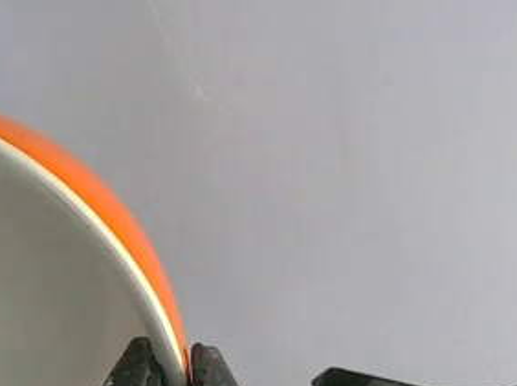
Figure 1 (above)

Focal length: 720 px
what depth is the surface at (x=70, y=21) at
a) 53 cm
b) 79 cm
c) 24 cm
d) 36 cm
a)
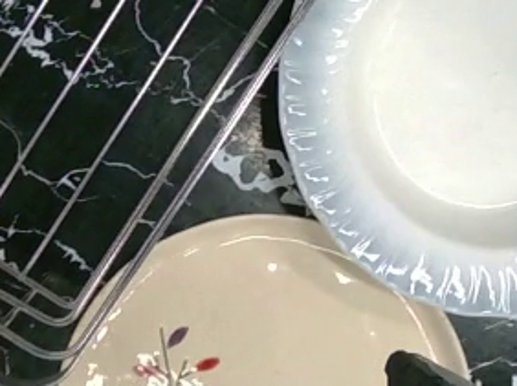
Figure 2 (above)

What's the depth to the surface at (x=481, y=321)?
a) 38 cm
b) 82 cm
a)
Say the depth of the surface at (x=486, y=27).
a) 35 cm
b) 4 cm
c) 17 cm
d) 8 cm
a)
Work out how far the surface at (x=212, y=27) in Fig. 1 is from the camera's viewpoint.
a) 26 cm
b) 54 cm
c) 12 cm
b)
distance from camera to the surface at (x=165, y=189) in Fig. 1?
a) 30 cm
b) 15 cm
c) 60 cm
c)
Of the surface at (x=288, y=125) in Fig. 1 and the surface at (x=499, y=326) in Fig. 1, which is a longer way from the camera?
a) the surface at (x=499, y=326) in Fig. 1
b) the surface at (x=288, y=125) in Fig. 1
a)
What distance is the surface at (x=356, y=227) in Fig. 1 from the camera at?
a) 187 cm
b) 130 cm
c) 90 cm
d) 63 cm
d)
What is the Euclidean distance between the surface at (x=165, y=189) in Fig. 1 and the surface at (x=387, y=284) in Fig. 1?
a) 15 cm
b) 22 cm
b)
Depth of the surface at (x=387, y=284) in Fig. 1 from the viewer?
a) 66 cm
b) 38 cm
a)
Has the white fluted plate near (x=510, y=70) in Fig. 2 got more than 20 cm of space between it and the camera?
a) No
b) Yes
b)
